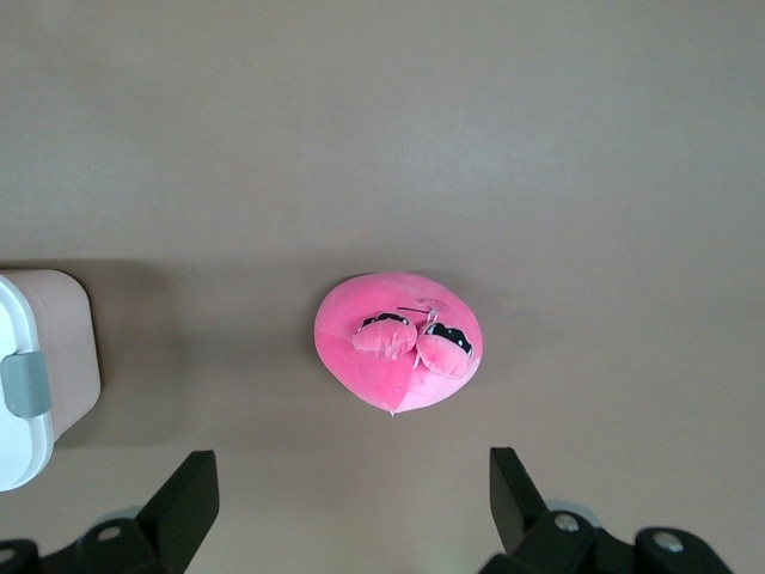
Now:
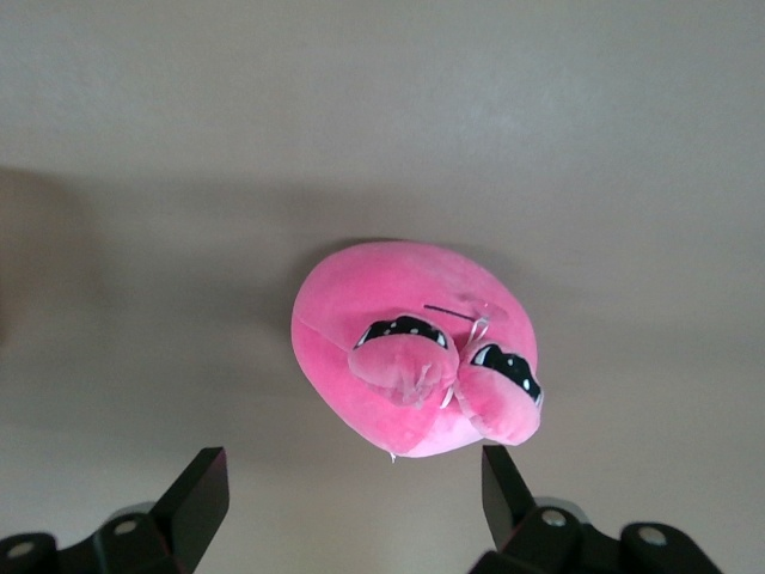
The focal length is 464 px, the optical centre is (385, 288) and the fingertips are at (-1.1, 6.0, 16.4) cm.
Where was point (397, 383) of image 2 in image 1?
[381, 347]
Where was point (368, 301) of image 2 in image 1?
[362, 309]
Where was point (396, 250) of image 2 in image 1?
[376, 277]
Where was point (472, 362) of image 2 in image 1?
[426, 333]
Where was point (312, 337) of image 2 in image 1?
[329, 339]
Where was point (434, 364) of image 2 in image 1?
[400, 332]
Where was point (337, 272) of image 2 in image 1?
[340, 295]
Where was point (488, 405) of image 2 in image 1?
[436, 355]
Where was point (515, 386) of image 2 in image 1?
[452, 343]
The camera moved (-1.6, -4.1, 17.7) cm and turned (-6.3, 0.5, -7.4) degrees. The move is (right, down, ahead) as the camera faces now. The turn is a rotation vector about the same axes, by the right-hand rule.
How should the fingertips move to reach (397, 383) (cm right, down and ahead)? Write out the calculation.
In image 1: (381, 347)
Lens distortion: small
Without the rotation = (381, 347) rotated by (6.3, -0.5, 7.4) degrees = (373, 295)
Parallax in y = 295 - 383 = -88 px
Pixels from centre = 295 - 288 = 7 px
Depth = (focal length * move down - pixels from centre * move ahead) / parallax = (464 * (-4.1) - 7 * 17.7) / (-88) = (-1902.4 - 123.9) / (-88) = -2026.3 / (-88) = 23.0 cm
Right of the camera = (x - centre x) * depth / focal length = (397 - 385) * 23.0 / 464 = 0.6 cm
Down from the camera = (y - centre y) * depth / focal length = (383 - 288) * 23.0 / 464 = 4.7 cm
Offset = (right, down, depth) - fingertips = (0.6, 4.7, 23.0) - (-1.1, 6.0, 16.4) = (1.7, -1.3, 6.6) cm
Between the fingers? no
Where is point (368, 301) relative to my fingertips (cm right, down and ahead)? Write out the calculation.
In image 1: (362, 309)
Lens distortion: small
Without the rotation = (362, 309) rotated by (6.3, -0.5, 7.4) degrees = (359, 255)
Parallax in y = 255 - 301 = -46 px
Pixels from centre = 255 - 288 = -33 px
Depth = (focal length * move down - pixels from centre * move ahead) / parallax = (464 * (-4.1) - (-33) * 17.7) / (-46) = (-1902.4 - (-584.1)) / (-46) = -1318.3 / (-46) = 28.7 cm
Right of the camera = (x - centre x) * depth / focal length = (368 - 385) * 28.7 / 464 = -1.1 cm
Down from the camera = (y - centre y) * depth / focal length = (301 - 288) * 28.7 / 464 = 0.8 cm
Offset = (right, down, depth) - fingertips = (-1.1, 0.8, 28.7) - (-1.1, 6.0, 16.4) = (0.0, -5.2, 12.3) cm
Between the fingers? no
